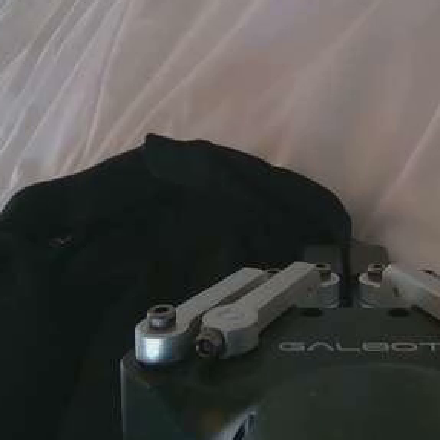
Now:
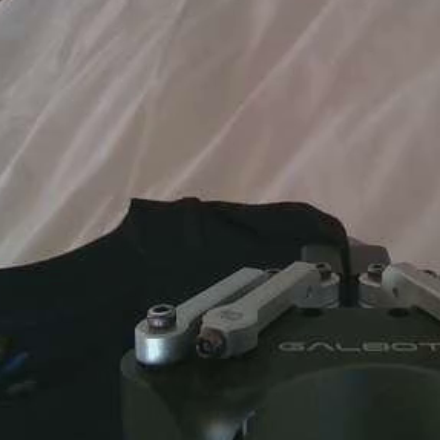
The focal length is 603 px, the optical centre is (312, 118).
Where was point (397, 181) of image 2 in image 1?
out of view
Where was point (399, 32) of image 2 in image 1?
out of view
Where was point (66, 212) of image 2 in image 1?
out of view
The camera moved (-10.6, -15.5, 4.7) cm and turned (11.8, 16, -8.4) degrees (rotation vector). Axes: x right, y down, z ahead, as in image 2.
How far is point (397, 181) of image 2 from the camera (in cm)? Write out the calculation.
In image 1: out of view, so can't triangulate
Depth ≈ 36.8 cm
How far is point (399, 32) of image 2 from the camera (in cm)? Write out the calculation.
In image 1: out of view, so can't triangulate
Depth ≈ 50.5 cm
